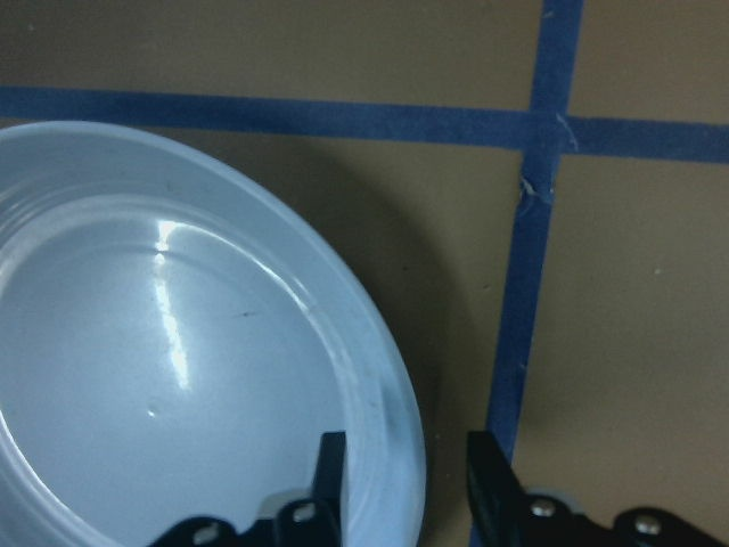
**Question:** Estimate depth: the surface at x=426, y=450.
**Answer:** Roughly 0.18 m.

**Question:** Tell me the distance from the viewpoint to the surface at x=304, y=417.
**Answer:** 0.18 m or so.

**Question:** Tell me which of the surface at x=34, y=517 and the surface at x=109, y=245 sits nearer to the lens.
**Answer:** The surface at x=109, y=245 is nearer.

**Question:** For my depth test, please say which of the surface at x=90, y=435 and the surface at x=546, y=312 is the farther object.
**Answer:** Probably the surface at x=90, y=435.

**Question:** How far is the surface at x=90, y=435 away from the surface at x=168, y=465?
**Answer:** About 0.03 m apart.

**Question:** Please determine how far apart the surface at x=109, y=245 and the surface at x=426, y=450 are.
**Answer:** Estimated: 0.12 m.

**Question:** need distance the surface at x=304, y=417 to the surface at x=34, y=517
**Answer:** They're about 0.13 m apart.

